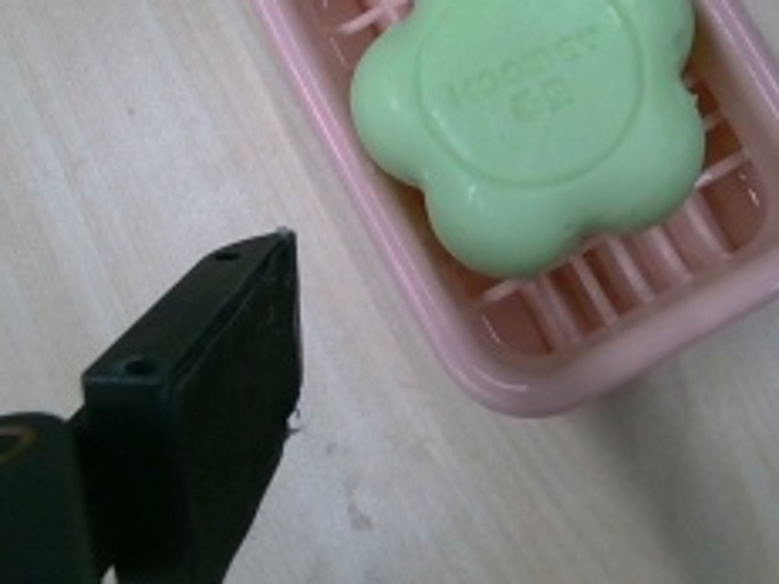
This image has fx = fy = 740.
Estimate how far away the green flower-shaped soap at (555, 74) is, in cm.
13.1
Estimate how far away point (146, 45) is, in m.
0.188
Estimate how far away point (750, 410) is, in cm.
16.6
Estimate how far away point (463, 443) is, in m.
0.171
